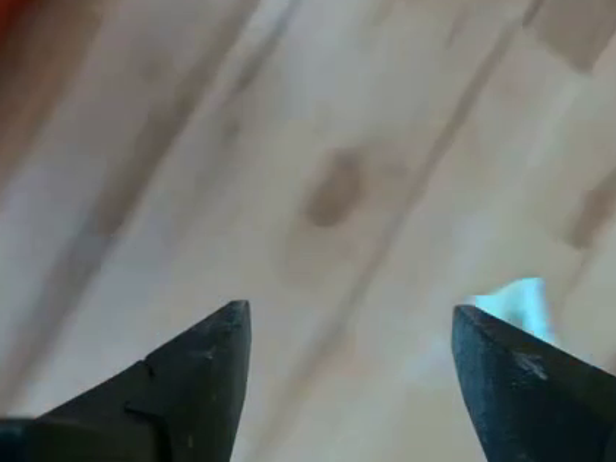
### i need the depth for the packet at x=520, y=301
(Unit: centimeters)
20.8 cm

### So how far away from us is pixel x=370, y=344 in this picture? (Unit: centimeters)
20.3 cm

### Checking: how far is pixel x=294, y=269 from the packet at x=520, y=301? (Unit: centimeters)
10.2 cm

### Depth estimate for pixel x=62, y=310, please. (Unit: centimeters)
18.6 cm

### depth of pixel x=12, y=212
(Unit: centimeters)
18.0 cm

